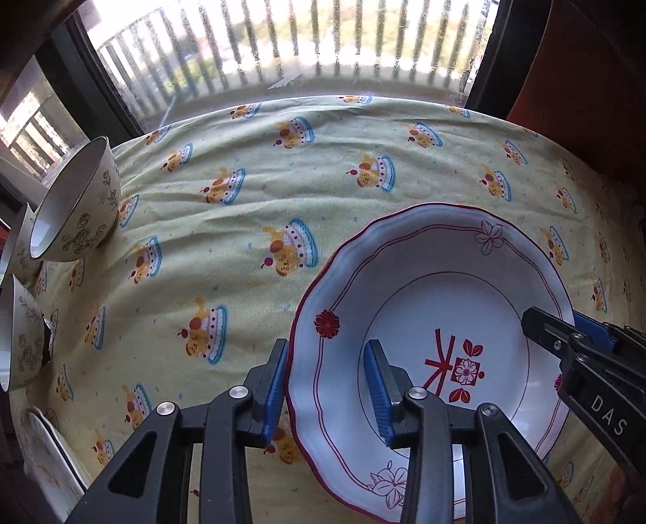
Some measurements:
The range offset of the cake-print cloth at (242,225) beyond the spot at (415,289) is 0.030 meters.
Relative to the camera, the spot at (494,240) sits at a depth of 0.121 meters.
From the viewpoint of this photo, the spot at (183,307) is 0.145 meters away.
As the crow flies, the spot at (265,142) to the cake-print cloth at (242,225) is 0.087 meters.
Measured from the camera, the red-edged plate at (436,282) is 0.132 meters away.
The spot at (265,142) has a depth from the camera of 0.187 meters.
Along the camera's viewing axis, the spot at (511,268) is 0.121 meters out.
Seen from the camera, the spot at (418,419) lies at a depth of 0.068 meters.
